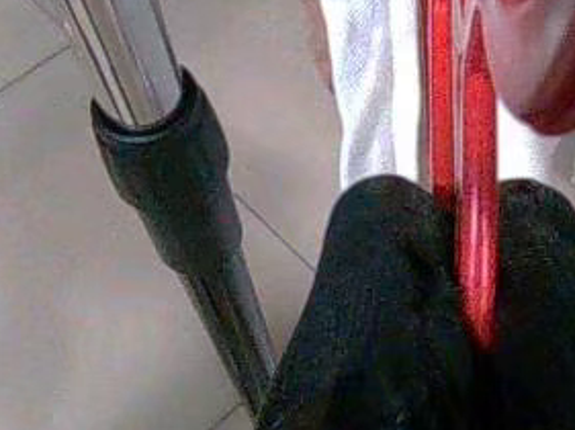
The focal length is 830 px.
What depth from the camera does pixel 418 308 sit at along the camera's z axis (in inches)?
2.72

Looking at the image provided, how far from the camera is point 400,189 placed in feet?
0.293

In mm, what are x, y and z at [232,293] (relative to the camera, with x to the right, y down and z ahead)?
(-20, 29, 318)

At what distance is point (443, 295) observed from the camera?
0.231 feet

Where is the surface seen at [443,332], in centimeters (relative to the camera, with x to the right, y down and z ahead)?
(1.3, 0.9, 6.7)

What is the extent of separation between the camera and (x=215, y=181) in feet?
0.815

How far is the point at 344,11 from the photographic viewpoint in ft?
0.444

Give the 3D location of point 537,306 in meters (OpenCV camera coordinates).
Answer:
(0.021, 0.008, 0.068)

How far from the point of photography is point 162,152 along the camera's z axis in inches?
8.82

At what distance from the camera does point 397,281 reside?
7.2 cm

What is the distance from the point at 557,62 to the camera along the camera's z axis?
0.065m

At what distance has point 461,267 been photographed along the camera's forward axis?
0.236ft
